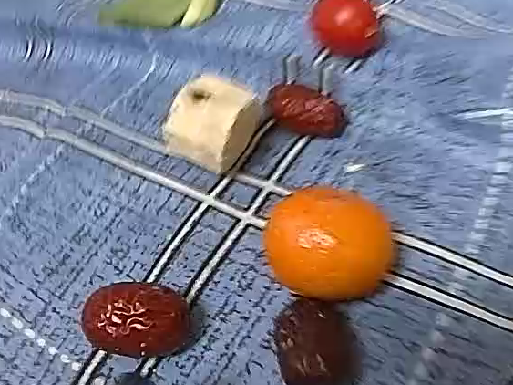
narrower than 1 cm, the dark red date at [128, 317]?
no
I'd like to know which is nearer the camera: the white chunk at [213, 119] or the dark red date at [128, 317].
the dark red date
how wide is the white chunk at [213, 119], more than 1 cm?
yes
